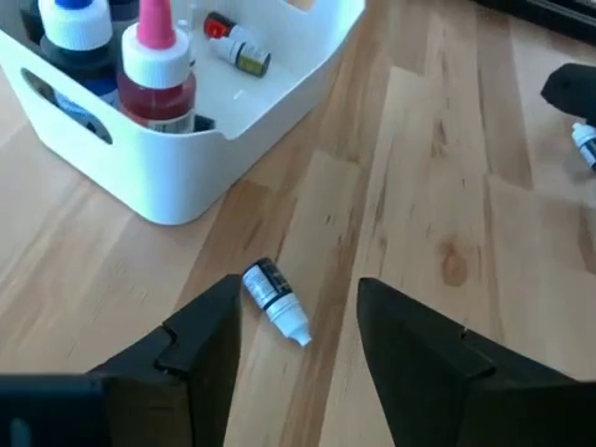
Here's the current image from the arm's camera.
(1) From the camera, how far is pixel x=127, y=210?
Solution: 9.2 inches
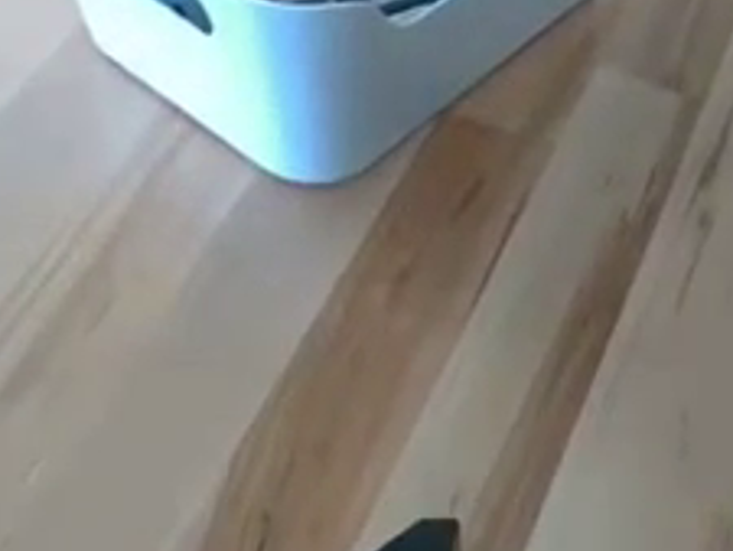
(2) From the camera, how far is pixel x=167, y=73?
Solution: 15.4 inches
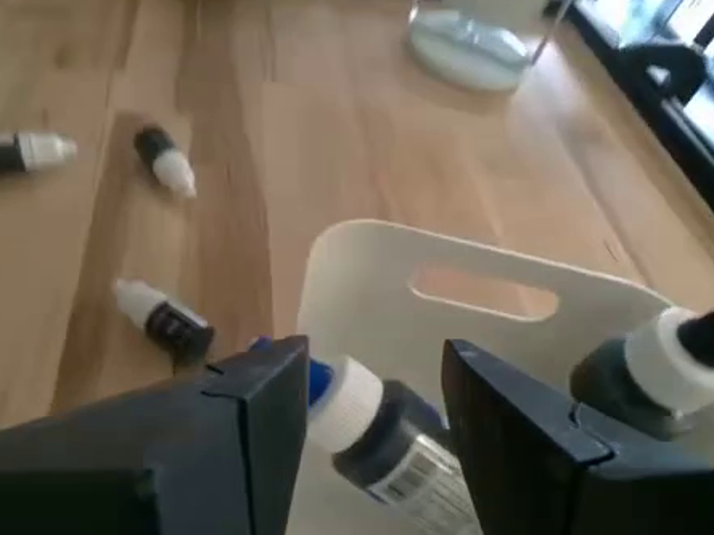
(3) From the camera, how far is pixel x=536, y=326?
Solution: 7.8 inches
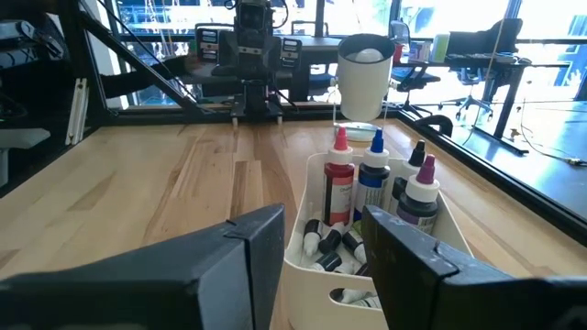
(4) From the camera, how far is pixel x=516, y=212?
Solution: 15.7 inches
